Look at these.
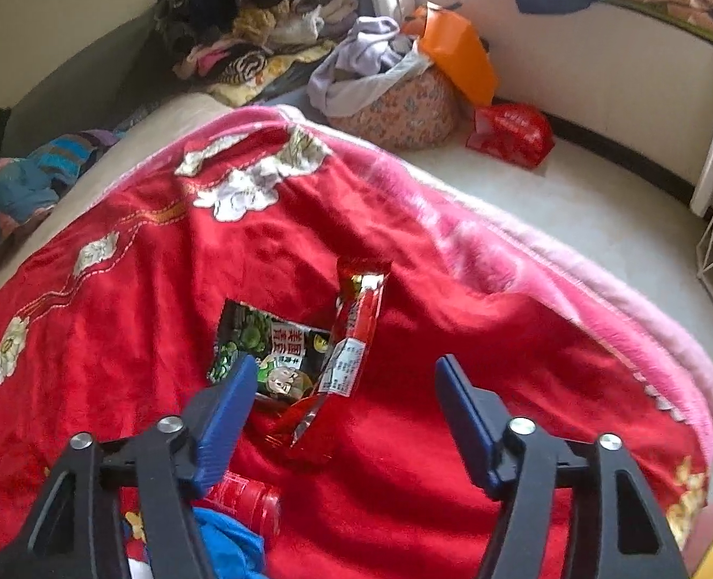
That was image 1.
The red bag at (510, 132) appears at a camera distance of 102.0 cm.
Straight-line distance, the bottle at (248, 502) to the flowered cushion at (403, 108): 123.2 cm.
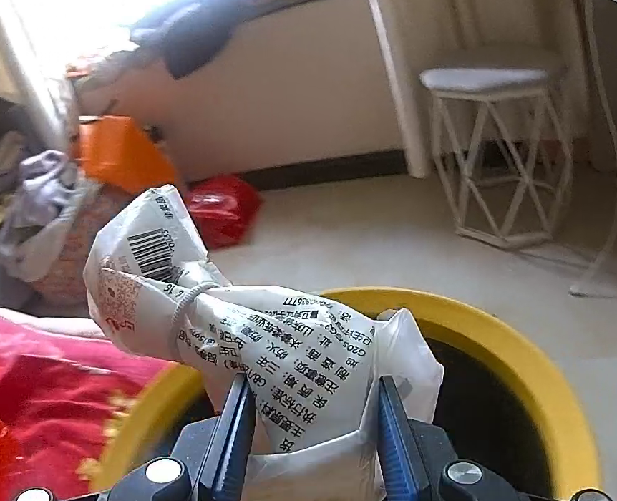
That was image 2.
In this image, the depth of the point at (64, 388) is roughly 32.7 cm.
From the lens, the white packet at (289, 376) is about 11.5 cm away.
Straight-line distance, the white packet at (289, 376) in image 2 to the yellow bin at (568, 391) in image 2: 15.3 cm.
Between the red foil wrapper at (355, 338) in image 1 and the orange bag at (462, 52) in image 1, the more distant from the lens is the orange bag.
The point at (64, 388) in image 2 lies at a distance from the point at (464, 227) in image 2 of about 101.8 cm.
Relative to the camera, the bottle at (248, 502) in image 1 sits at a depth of 12.1 cm.
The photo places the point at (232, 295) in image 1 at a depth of 21.1 cm.
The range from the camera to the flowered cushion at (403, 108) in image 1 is 106.5 cm.
